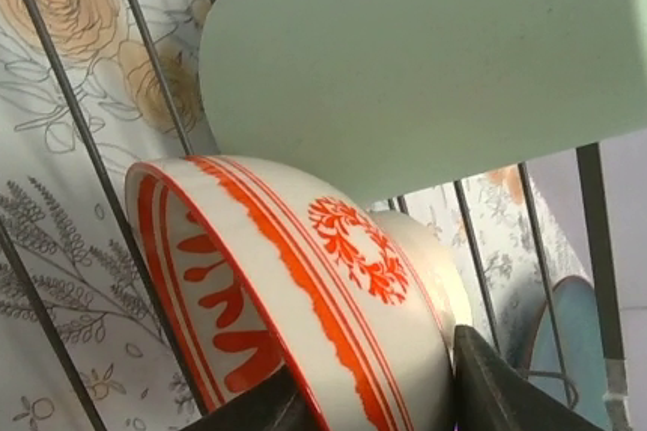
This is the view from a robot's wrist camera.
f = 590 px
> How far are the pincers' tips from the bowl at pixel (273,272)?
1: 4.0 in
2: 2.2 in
2
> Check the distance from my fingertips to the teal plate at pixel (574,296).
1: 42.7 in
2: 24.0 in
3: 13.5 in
3
